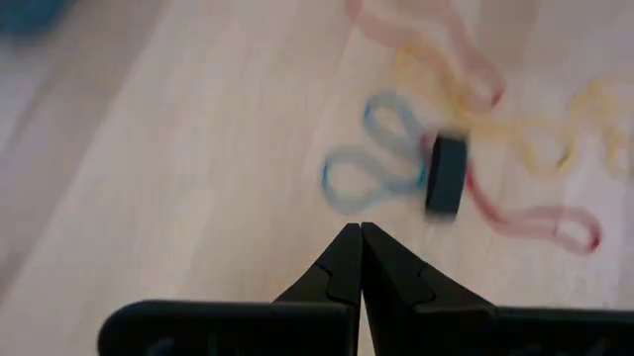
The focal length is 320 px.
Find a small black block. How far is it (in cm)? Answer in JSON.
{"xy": [448, 168], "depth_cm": 21.3}
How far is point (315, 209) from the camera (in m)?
0.220
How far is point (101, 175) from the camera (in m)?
0.213
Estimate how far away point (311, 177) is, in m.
0.224
